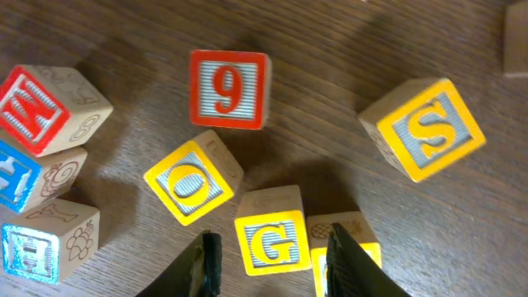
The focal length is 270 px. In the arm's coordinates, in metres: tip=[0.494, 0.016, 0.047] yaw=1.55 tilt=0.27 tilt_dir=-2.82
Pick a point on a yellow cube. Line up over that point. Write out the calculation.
Yellow cube: at (193, 180)
Going straight down, the gripper lands at: (267, 215)
Gap right in the picture ~ -0.032 m
Gap up in the picture ~ 0.014 m
Picture right, in the arm's axes = (cos(yaw), sin(yaw)) = (cos(1.55), sin(1.55)) = (0.021, 1.000)
Picture up, in the arm's axes = (-sin(yaw), cos(yaw)) = (-1.000, 0.021)
Move = gap right * picture right + gap up * picture up = -0.032 * (0.021, 1.000) + 0.014 * (-1.000, 0.021) = (-0.015, -0.032) m
New position = tip + move = (0.494, 0.016) + (-0.015, -0.032) = (0.479, -0.016) m
Length of the move = sqrt((-0.015)**2 + (-0.032)**2) = 0.035 m
Lined up before moving (within 0.02 m)? 0.035 >= 0.02, so no
